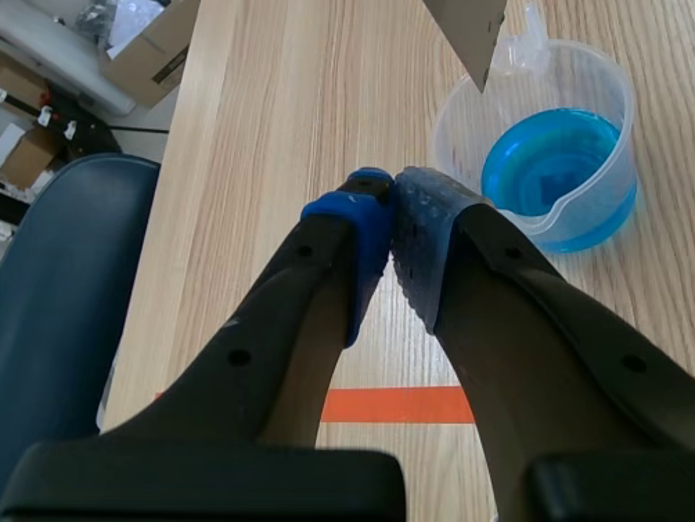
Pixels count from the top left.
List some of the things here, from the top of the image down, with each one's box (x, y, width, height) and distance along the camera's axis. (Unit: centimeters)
clear plastic measuring cup: [433, 6, 204, 246], 31.0 cm
blue liquid: [482, 108, 138, 108], 31.4 cm

